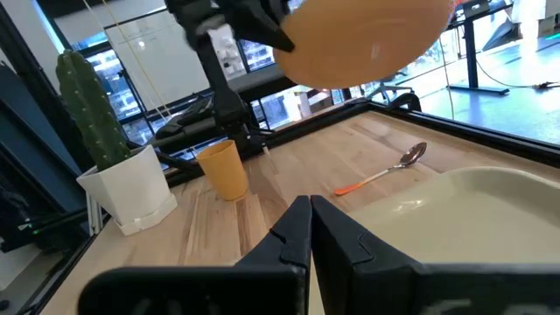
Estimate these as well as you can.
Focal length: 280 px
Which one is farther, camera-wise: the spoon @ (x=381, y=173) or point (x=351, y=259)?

the spoon @ (x=381, y=173)

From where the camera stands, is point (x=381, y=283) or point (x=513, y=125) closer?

point (x=381, y=283)

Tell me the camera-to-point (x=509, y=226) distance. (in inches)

11.5 inches

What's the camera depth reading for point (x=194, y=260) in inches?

16.4 inches

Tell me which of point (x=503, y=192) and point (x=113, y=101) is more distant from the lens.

point (x=113, y=101)

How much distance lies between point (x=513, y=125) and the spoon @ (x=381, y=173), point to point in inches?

89.8 inches

